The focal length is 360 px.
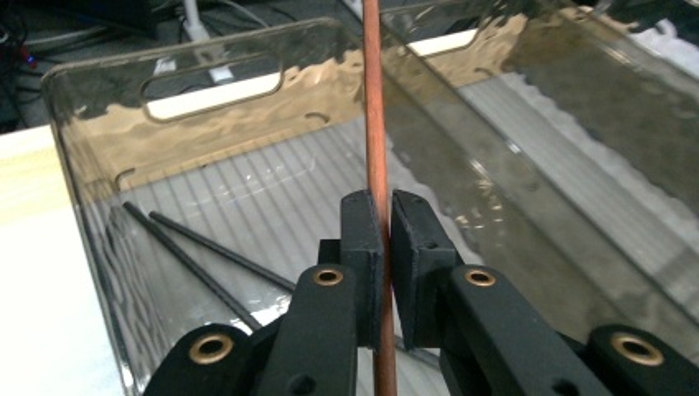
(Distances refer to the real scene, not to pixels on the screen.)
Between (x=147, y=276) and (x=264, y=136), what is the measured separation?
0.12m

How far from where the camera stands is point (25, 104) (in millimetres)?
1200

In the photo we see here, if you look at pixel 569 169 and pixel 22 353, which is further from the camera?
pixel 569 169

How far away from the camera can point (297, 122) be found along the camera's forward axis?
0.26 m

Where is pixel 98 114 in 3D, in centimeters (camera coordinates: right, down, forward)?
(-13.2, -4.4, 18.7)

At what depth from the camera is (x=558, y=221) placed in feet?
0.54

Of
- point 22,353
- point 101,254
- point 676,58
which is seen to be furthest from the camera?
point 676,58

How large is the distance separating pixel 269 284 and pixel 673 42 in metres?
0.47

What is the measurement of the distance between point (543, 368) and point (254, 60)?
23.3cm

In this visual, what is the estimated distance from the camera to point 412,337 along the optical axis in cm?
8.1

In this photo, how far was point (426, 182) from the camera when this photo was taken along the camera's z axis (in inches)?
7.90

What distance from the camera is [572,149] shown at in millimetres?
296

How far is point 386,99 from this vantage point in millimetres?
205

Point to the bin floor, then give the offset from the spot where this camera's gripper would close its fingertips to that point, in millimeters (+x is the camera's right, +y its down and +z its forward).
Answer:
(271, 177), offset (-61, -20, 121)

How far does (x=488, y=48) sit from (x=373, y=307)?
31.0cm

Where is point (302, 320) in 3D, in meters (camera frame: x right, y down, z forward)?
(-0.008, 0.021, 0.060)

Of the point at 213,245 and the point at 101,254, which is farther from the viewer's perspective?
the point at 213,245

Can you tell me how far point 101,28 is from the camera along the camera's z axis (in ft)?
4.41
